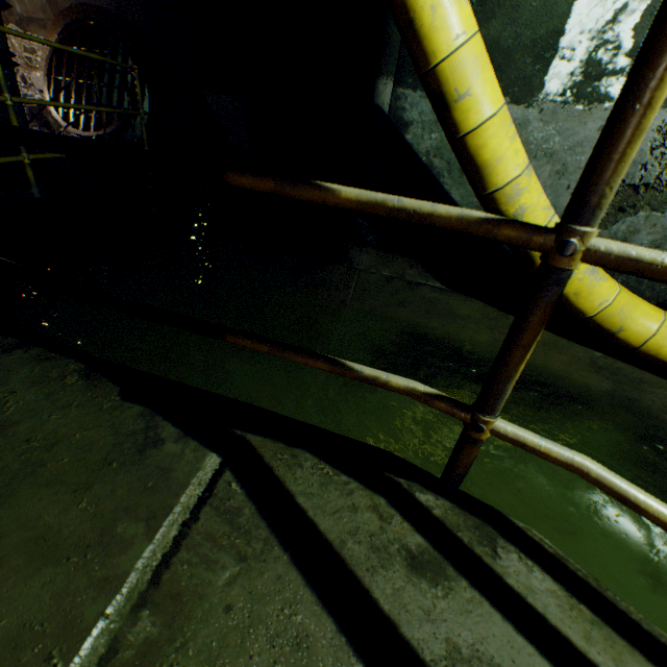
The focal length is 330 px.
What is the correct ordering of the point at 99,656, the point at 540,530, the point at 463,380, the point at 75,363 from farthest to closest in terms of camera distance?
the point at 463,380, the point at 540,530, the point at 75,363, the point at 99,656

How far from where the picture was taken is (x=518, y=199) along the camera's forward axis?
2604mm

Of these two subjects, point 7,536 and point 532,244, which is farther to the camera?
point 7,536

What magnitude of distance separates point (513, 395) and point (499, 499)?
3.33ft

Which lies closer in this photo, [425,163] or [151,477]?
[151,477]

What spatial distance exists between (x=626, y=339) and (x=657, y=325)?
22cm

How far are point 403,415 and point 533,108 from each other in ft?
9.62

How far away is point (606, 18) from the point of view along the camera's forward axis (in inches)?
101

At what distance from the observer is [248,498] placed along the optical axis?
869mm

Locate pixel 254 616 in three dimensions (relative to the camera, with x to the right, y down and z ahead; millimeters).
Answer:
(-157, 563, 664)

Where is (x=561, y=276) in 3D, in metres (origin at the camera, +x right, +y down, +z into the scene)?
(0.44, -0.11, 0.64)

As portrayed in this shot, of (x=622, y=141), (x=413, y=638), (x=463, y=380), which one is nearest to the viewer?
(x=622, y=141)

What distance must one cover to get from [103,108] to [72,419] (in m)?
4.62

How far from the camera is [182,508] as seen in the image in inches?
32.5

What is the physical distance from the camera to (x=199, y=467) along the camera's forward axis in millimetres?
926

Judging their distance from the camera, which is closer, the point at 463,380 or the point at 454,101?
the point at 454,101

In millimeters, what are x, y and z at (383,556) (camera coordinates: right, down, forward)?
(118, 528, 792)

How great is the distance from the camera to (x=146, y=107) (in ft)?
36.7

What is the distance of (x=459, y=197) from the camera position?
3.50 m

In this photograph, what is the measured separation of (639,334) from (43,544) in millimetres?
3848

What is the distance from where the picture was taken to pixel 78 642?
0.60 m

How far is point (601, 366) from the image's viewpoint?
3082mm

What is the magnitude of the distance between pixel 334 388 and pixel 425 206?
2246mm
